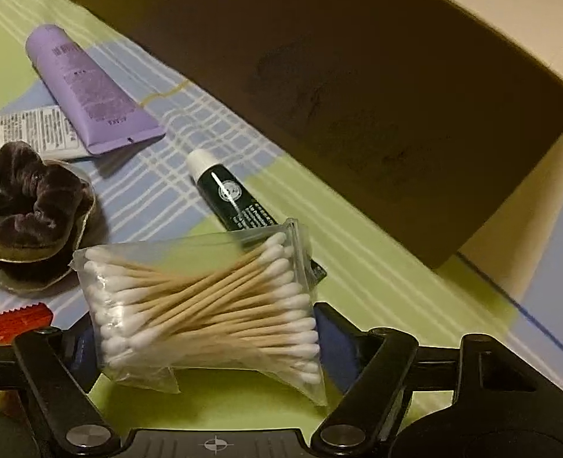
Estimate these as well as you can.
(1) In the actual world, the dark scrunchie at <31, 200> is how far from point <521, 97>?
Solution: 0.190 m.
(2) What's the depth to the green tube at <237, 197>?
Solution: 0.190 m.
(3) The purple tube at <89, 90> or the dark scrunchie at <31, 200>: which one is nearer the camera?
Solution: The dark scrunchie.
